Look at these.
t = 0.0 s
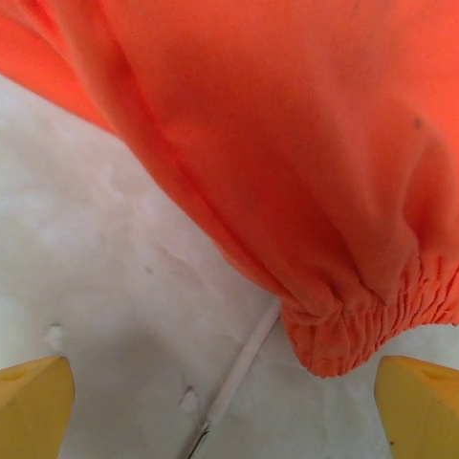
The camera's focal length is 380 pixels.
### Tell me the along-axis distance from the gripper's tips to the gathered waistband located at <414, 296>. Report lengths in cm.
4.8cm

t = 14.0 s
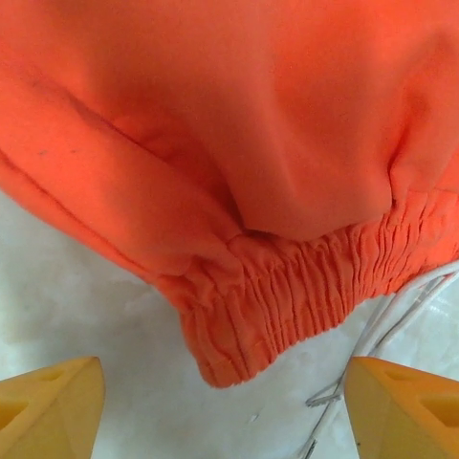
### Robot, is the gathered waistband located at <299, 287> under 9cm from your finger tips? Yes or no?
Yes

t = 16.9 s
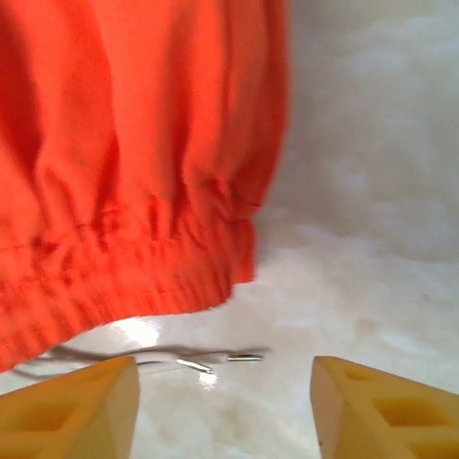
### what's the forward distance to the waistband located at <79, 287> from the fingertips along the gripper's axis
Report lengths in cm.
5.1cm

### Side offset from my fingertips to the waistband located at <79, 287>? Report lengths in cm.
Left: 5.5cm

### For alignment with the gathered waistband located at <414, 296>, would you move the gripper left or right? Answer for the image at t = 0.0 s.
Right

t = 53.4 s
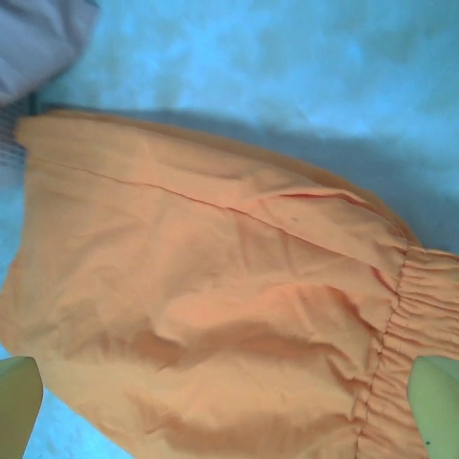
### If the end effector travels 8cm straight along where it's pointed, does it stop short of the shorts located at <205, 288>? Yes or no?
Yes

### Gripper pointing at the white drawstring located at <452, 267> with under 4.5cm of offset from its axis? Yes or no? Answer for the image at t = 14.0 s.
No

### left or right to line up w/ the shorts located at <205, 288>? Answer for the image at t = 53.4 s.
Left

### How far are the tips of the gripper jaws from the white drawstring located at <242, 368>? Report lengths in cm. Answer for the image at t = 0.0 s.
5.0cm

